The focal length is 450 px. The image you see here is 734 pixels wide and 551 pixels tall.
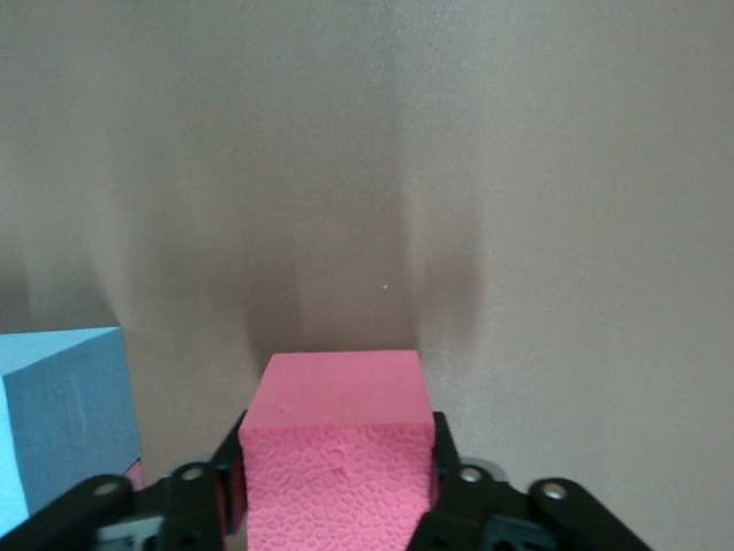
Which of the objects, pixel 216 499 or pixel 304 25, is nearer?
pixel 216 499

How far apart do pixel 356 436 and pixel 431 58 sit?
14.0cm

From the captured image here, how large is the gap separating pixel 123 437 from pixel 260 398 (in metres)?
0.08

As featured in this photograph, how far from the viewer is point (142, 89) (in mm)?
177

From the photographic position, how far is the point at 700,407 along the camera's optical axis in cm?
18.3

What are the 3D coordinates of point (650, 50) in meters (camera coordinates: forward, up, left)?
(0.168, 0.086, -0.108)

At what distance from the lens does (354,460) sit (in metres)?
0.13

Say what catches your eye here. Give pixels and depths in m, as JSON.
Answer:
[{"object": "red block", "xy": [335, 454], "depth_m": 0.133}]

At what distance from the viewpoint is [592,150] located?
0.17 m

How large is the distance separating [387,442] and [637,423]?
0.397 feet

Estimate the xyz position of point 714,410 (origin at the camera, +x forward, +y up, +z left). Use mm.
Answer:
(183, -57, -146)

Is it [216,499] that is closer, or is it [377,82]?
[216,499]

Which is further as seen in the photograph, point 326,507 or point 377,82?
point 377,82

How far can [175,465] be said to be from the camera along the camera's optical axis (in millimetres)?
196

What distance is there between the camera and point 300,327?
0.610 feet

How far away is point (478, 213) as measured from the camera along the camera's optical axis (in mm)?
178

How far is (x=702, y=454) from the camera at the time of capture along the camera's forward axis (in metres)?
0.18

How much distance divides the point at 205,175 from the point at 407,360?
0.11 metres
